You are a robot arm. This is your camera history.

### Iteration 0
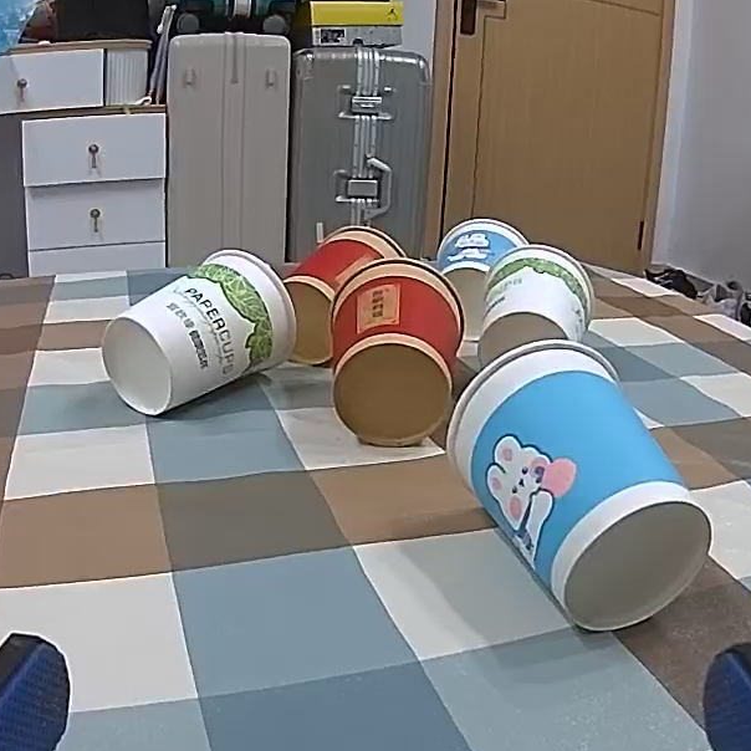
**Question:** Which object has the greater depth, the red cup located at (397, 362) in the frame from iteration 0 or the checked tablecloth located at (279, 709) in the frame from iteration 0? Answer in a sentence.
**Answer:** I'd go with the red cup.


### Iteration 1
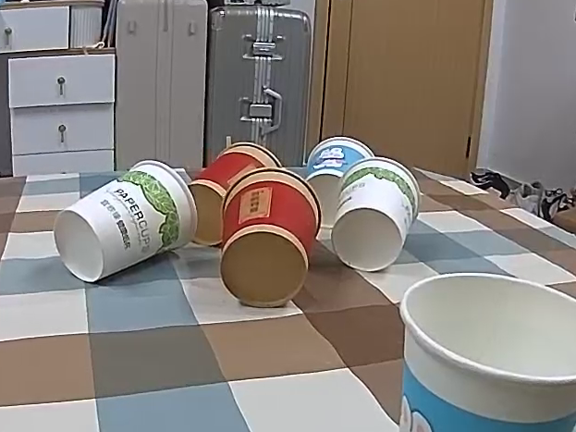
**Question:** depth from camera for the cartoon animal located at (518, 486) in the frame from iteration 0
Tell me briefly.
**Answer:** Roughly 243 millimetres.

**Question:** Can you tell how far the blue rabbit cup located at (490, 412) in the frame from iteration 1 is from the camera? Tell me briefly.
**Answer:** 149 millimetres.

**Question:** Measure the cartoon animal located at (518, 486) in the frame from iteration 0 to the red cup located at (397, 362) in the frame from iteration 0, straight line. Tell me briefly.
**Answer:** Straight line: 110 millimetres.

